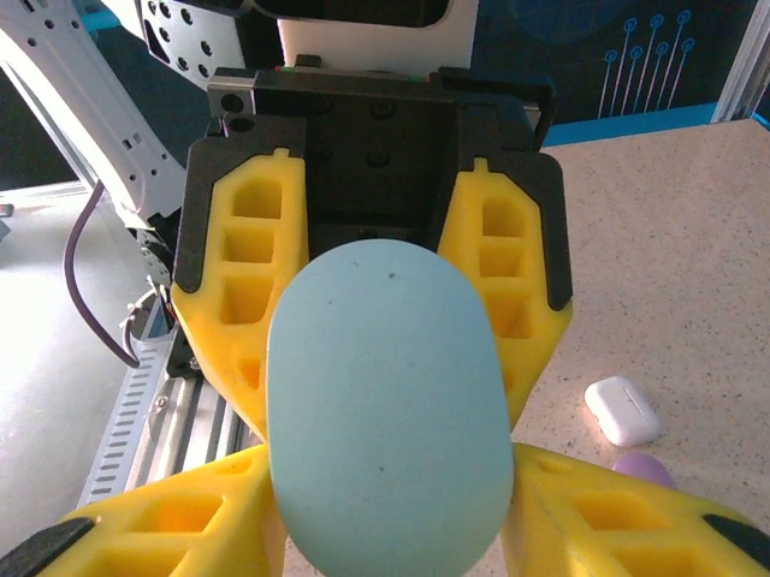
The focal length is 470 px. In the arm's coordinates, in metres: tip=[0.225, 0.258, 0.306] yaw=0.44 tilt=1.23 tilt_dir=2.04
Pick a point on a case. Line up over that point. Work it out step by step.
Case: at (388, 397)
Spot straight below the gripper: (393, 468)
Gap right in the picture ≈ 0.002 m
Gap up in the picture ≈ 0.001 m
Picture right, in the arm's axes = (cos(yaw), sin(yaw)) = (cos(0.44), sin(0.44)) = (0.905, 0.426)
Picture up, in the arm's axes = (-sin(yaw), cos(yaw)) = (-0.426, 0.905)
Move = gap right · picture right + gap up · picture up = 0.002 · (0.905, 0.426) + 0.001 · (-0.426, 0.905) = (0.001, 0.002) m
New position = tip + move = (0.225, 0.258) + (0.001, 0.002) = (0.226, 0.260) m
Distance to move = √(0.001² + 0.002²) = 0.002 m
Lined up already (within 0.02 m)? 0.002 < 0.02, so yes
